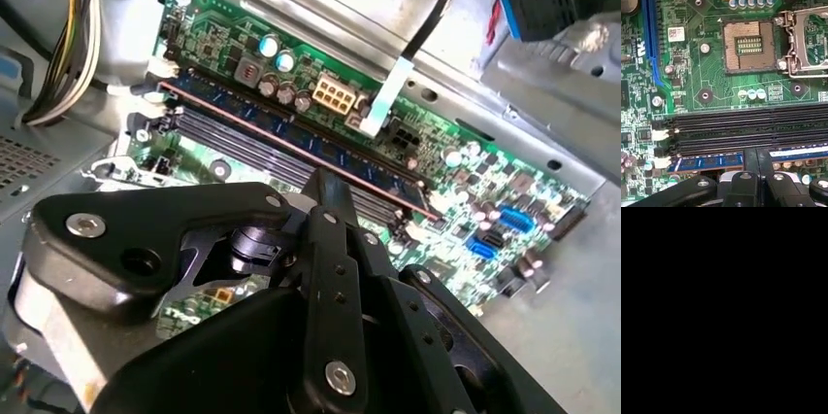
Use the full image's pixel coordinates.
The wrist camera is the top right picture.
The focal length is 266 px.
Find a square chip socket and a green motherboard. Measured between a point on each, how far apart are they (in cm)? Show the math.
Square chip socket: at (750, 45), depth ≈ 21.4 cm
Green motherboard: at (690, 66), depth ≈ 21.4 cm
Gap in the image plane ≈ 5.1 cm
Depth gap = 21.4 - 21.4 = 0.0 cm
Total distance = sqrt(gap in the image plane^2 + depth gap^2) = sqrt(5.1^2 + 0.0^2) = 5.1 cm
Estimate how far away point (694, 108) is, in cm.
21.5
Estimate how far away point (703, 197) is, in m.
0.10
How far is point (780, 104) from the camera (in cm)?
21.7
